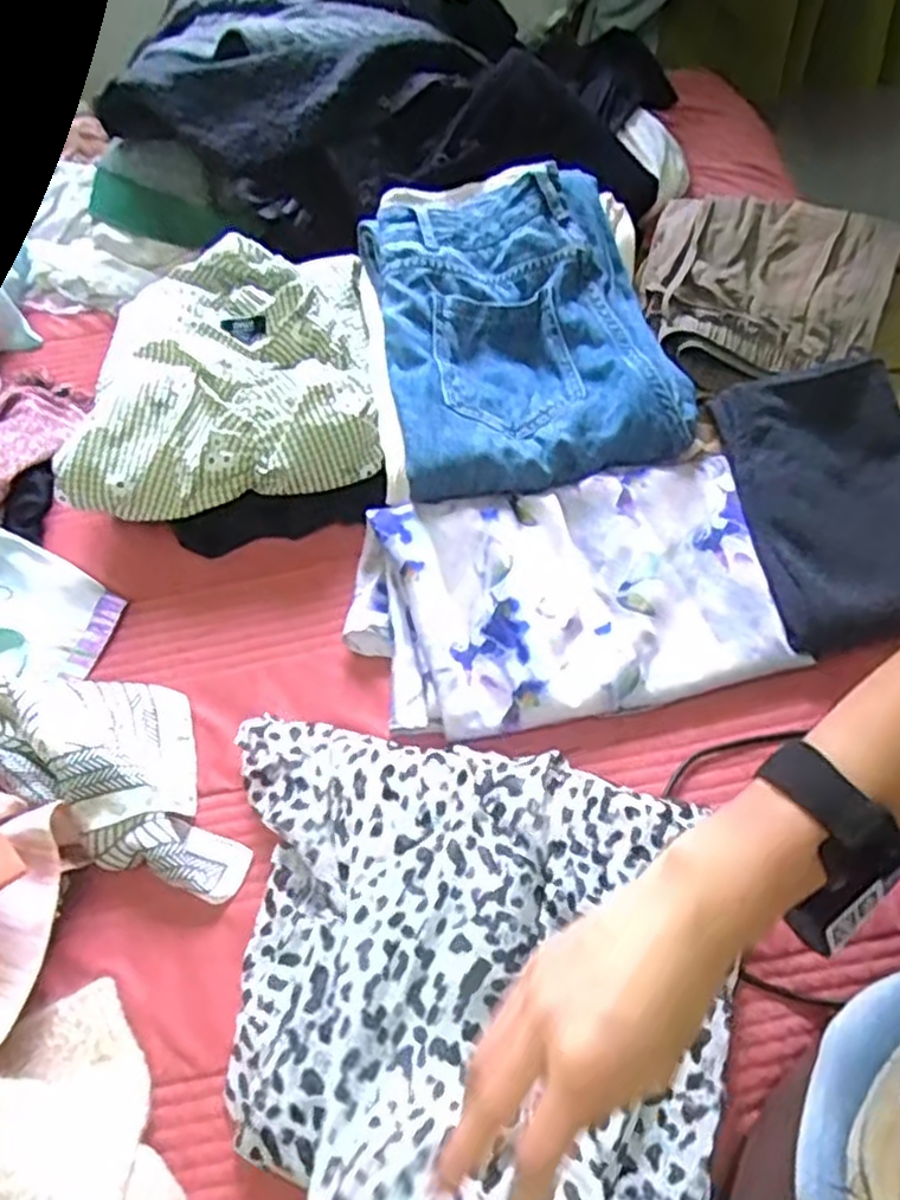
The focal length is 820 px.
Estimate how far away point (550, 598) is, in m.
0.63
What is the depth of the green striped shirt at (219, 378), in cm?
74.8
